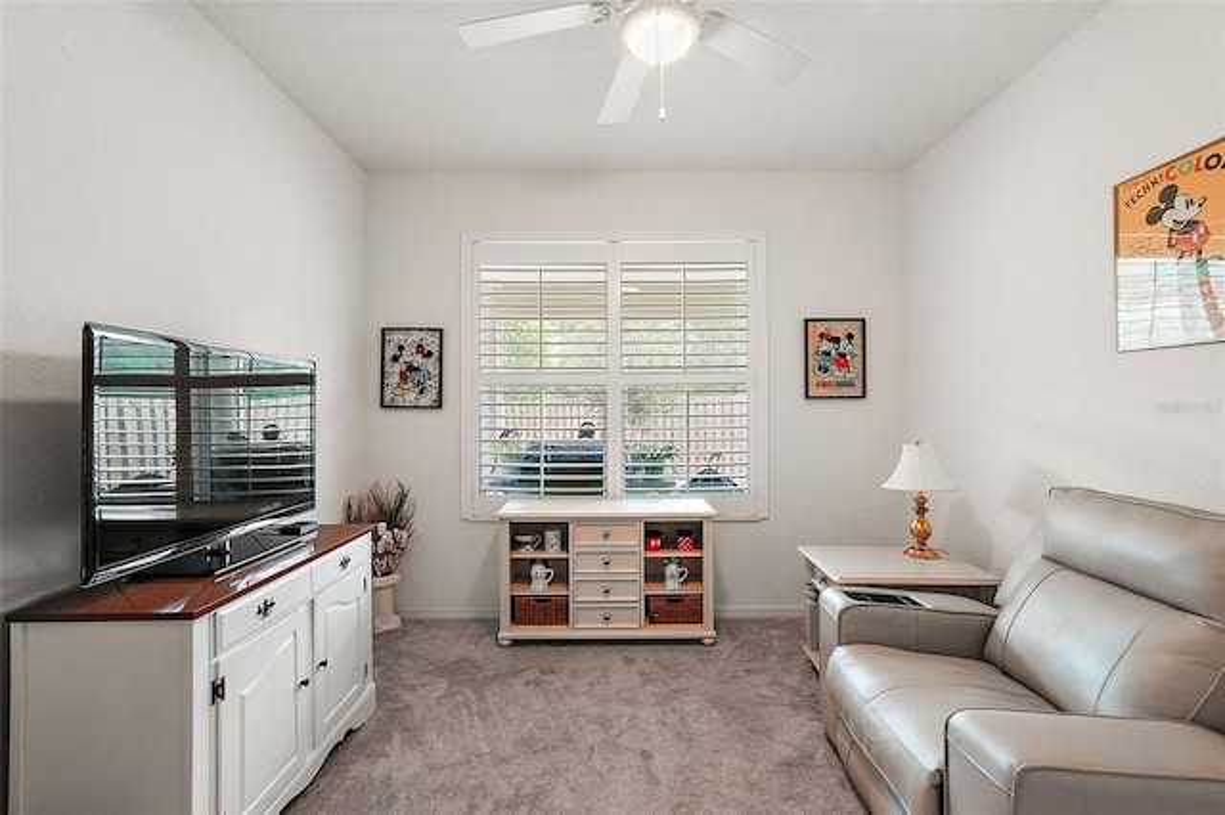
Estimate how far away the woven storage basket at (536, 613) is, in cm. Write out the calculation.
Opposite edges: (511, 611), (568, 611)
Real span ≈ 31.3 cm
Apparent span = 568 - 511 = 57 px
Focal length ≈ 620 px
Distance = focal length · real span / apparent span = 620 · 31.3 / 57 = 340.5 cm
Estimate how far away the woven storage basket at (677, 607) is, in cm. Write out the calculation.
Opposite edges: (645, 610), (703, 610)
Real span ≈ 31.7 cm
Apparent span = 703 - 645 = 58 px
Distance = focal length · real span / apparent span = 620 · 31.7 / 58 = 338.9 cm
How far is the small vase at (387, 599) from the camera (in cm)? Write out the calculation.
Opposite edges: (386, 575), (387, 632)
Real span ≈ 32.8 cm
Apparent span = √((387 - 386)² + (632 - 575)²) = 57 px
Distance = focal length · real span / apparent span = 620 · 32.8 / 57 = 356.8 cm
